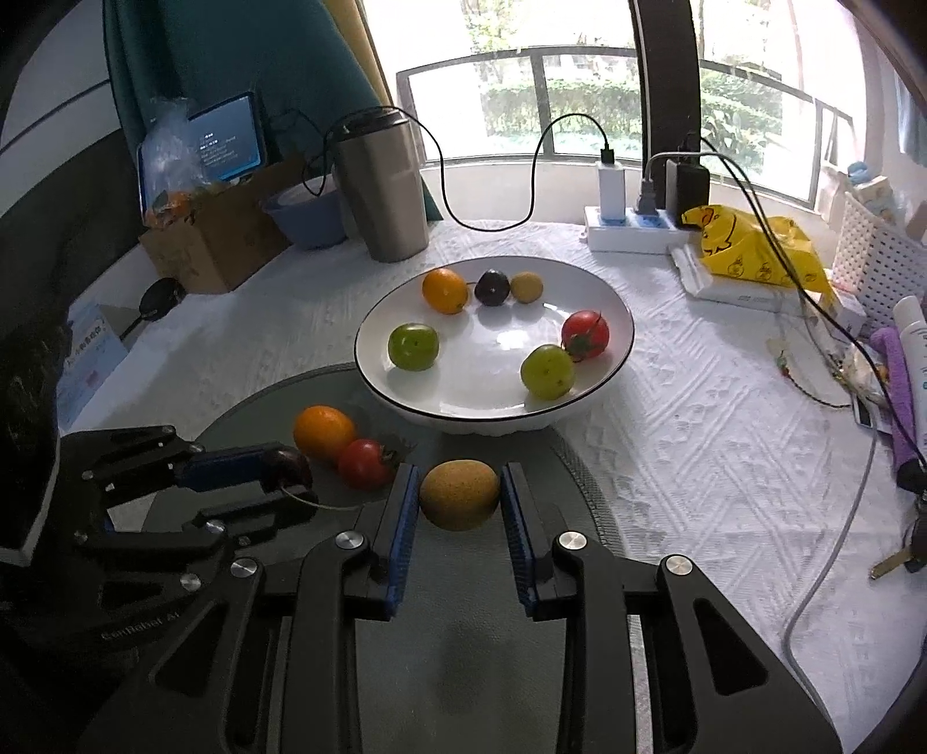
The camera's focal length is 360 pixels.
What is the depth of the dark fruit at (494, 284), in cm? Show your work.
Real size ~ 2.7 cm
Edge pixels: (483, 304), (502, 273)
Size in pixels = sqrt((502 - 483)**2 + (304 - 273)**2) = 36 px
Distance from the camera = focal length * real size / size in pixels = 360 * 2.7 / 36 = 27.0 cm
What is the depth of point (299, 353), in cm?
28.7
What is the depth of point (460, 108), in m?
1.515
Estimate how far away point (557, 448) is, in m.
0.178
